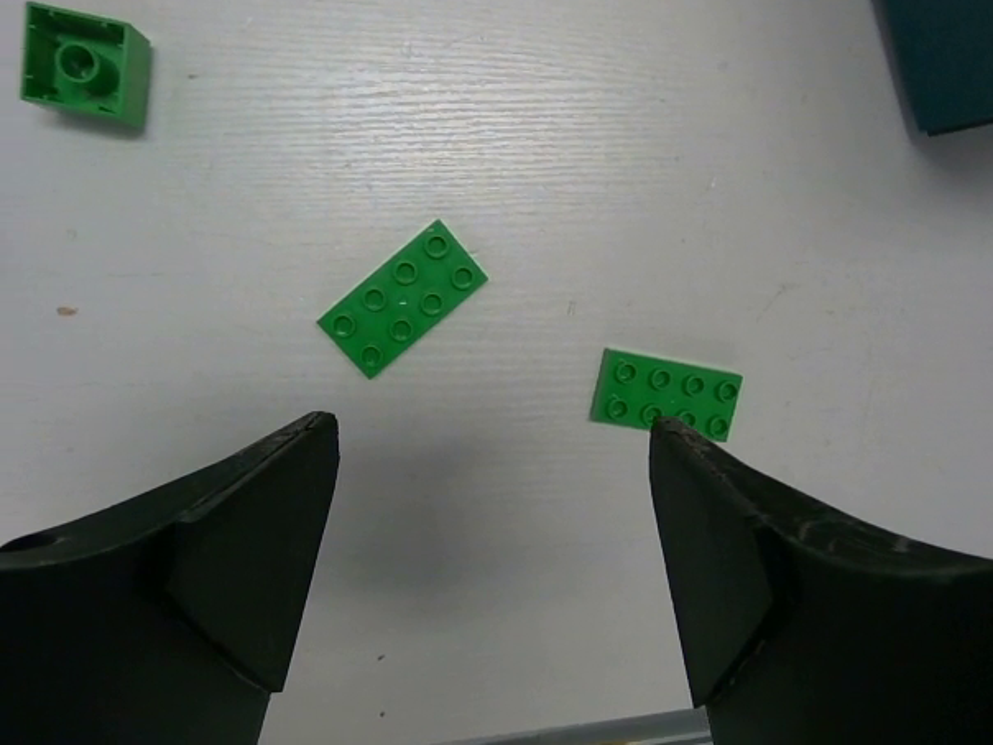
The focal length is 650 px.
Judging by the photo, is the green brick at (641,390) more to the left or more to the right than the green lego at (86,63)?
Right.
If the green lego at (86,63) were slid to the green brick at (641,390), which way would it move in the image, down or up?
Down.
Is a 8 cm forward movement of the gripper going to undershoot the green lego at (86,63) with the fingertips? Answer yes or no.
Yes.
